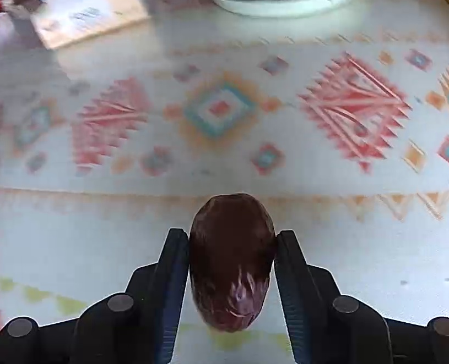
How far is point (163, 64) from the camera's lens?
0.923 ft

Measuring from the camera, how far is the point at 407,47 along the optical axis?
0.737 feet

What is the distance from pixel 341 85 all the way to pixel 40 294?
0.791 ft

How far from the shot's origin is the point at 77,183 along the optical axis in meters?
0.224

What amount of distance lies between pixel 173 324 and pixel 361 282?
100 millimetres

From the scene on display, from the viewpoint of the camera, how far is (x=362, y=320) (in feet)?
0.222

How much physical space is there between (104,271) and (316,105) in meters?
0.166

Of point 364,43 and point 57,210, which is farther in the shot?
point 364,43

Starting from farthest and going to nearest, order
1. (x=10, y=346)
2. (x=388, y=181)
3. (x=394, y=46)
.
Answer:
(x=394, y=46), (x=388, y=181), (x=10, y=346)

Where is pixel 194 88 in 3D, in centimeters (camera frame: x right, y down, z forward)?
(-2.3, -7.1, 25.1)

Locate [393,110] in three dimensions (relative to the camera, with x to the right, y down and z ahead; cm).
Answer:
(10.9, -4.4, 19.4)

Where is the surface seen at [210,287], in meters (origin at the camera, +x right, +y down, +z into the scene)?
(-0.004, 0.034, 0.105)

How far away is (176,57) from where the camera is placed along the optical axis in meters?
0.284

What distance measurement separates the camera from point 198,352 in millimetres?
144

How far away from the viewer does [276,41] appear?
10.33 inches

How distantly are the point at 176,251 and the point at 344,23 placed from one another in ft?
0.837

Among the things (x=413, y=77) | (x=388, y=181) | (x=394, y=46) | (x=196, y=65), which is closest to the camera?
(x=388, y=181)

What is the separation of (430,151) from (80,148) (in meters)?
0.244

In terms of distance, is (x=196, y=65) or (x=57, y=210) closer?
(x=57, y=210)

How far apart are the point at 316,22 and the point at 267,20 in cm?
4.6

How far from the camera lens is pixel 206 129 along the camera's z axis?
0.731 feet

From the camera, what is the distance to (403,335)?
67 mm
